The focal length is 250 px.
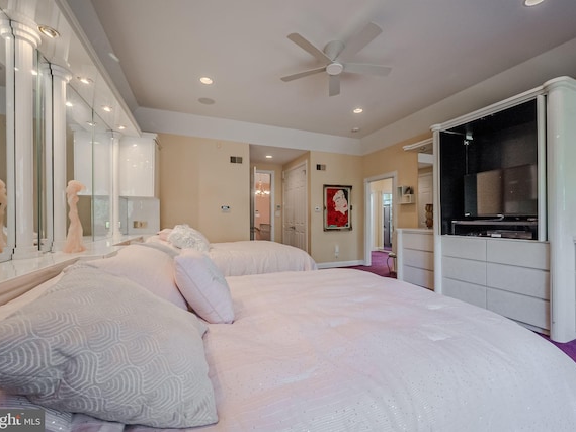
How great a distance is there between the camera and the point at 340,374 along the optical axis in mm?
703

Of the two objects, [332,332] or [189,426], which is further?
[332,332]

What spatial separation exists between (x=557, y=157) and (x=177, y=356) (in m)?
3.06

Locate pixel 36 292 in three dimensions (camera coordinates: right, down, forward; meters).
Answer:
(-0.85, 0.26, 0.88)

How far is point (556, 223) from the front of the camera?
1998 mm

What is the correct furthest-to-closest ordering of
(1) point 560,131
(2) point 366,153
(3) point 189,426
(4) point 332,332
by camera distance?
(2) point 366,153, (1) point 560,131, (4) point 332,332, (3) point 189,426

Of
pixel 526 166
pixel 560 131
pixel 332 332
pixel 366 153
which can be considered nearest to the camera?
pixel 332 332

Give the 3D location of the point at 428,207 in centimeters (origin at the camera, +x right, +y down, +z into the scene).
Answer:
(222, -13, 375)

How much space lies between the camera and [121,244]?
2249 mm

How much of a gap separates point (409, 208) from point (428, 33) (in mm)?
2677

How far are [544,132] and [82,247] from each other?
3.80 m

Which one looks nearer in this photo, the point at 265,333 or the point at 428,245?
the point at 265,333

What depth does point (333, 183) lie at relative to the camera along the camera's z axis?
5.43 metres

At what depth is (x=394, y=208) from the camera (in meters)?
4.56

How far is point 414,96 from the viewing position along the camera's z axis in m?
3.60

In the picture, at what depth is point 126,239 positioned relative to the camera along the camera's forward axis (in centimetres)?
267

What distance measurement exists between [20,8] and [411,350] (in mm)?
2461

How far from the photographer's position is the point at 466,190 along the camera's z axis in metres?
3.03

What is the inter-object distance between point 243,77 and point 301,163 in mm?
2647

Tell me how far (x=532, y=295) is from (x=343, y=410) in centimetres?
266

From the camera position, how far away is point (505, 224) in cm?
254

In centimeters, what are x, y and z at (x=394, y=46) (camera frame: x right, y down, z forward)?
(112, -178, 252)
